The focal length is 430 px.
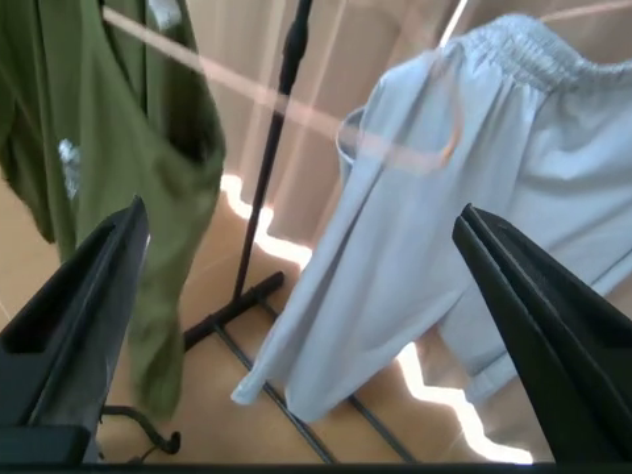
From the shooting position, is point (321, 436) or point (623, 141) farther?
point (321, 436)

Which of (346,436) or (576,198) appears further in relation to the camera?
(346,436)

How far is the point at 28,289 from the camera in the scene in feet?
3.539

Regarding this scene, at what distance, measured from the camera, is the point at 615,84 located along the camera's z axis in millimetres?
371

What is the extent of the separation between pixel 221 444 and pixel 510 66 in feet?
3.169

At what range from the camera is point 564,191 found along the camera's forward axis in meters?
0.461

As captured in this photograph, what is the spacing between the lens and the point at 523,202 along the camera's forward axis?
0.474 metres

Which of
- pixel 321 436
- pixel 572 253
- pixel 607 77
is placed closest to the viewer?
pixel 607 77

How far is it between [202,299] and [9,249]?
22.31 inches

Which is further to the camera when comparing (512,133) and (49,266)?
(49,266)

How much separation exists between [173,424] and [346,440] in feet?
1.388

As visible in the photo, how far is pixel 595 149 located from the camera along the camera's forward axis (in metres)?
0.424

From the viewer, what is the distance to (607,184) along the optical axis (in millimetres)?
452

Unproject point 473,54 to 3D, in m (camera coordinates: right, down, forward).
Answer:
(0.128, -0.149, 0.360)

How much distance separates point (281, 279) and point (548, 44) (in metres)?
1.056

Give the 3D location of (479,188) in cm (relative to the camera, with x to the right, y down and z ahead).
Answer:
(16.4, -4.8, 44.7)

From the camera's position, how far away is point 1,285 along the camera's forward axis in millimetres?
1065

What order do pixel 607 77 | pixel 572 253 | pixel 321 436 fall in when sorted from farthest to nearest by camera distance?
pixel 321 436 > pixel 572 253 > pixel 607 77

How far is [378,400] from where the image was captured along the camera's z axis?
44.34 inches

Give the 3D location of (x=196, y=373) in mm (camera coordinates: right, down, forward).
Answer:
(-307, 352, 1075)

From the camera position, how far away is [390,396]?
1140 mm

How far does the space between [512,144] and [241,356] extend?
909 mm

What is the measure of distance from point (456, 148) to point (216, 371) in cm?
89.2
